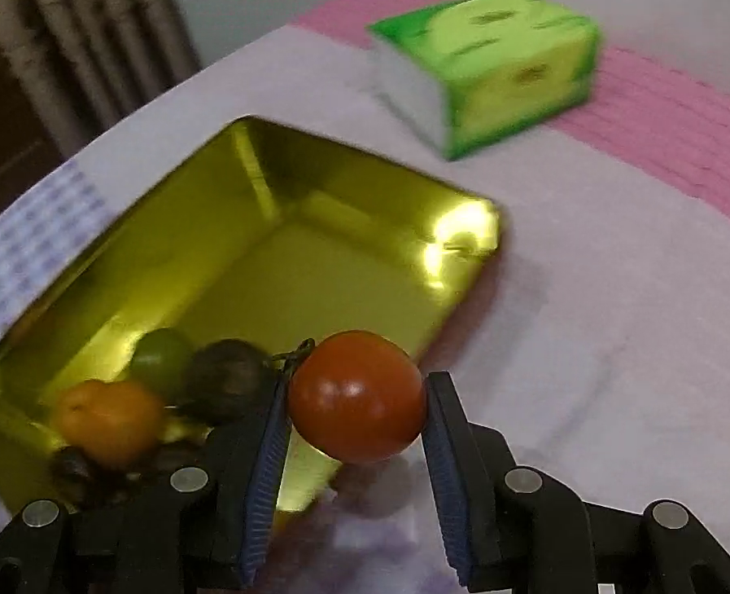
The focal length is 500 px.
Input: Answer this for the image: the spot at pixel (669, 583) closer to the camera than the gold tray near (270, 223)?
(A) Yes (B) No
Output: (A) Yes
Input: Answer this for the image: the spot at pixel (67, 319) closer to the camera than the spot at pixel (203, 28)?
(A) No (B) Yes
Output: (B) Yes
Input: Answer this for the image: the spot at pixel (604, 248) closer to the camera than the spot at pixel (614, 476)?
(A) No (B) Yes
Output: (A) No
